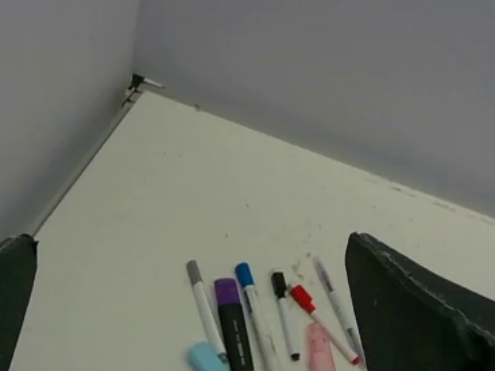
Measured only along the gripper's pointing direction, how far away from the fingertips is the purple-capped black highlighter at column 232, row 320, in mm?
161 mm
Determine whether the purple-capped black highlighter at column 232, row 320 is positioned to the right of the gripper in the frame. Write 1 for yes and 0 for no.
1
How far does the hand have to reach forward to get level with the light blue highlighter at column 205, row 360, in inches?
4.5 in
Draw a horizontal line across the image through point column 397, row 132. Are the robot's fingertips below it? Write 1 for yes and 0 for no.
1
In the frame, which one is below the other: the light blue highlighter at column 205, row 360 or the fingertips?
the light blue highlighter at column 205, row 360
